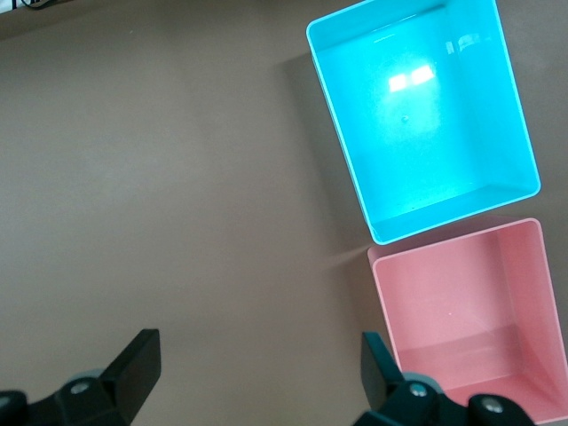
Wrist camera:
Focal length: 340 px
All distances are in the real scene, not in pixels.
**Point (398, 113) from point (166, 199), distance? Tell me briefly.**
The estimated distance from point (166, 199) to point (398, 113) is 41.4 centimeters.

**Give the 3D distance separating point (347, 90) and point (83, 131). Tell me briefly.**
Point (347, 90) and point (83, 131) are 45.0 centimeters apart.

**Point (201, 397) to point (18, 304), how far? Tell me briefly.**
The straight-line distance between point (201, 397) and point (18, 304) is 37.8 centimeters.

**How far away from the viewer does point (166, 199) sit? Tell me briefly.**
In camera coordinates, point (166, 199) has a depth of 59.1 centimeters.

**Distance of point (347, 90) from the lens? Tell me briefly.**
Point (347, 90) appears at a camera distance of 55.6 centimeters.

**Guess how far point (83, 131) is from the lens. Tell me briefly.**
Point (83, 131) has a depth from the camera of 58.3 centimeters.

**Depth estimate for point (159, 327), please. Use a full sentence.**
Seen from the camera, point (159, 327) lies at a depth of 62.0 centimeters.

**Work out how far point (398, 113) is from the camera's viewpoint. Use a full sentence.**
The distance between the camera and point (398, 113) comes out to 55.7 centimeters.

